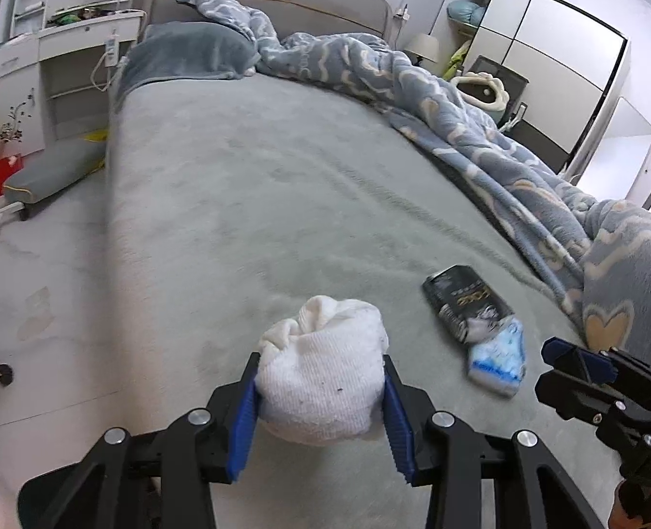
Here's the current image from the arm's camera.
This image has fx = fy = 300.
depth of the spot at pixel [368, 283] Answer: ~23.4 cm
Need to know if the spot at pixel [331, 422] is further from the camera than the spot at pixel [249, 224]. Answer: no
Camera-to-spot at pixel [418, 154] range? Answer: ~55.0 cm
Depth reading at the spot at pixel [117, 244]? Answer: ~23.2 cm
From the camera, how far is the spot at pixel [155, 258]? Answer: ~20.9 cm
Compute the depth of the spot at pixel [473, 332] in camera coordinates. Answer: ~20.0 cm
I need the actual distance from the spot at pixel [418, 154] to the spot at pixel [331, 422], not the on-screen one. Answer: ~56.9 cm
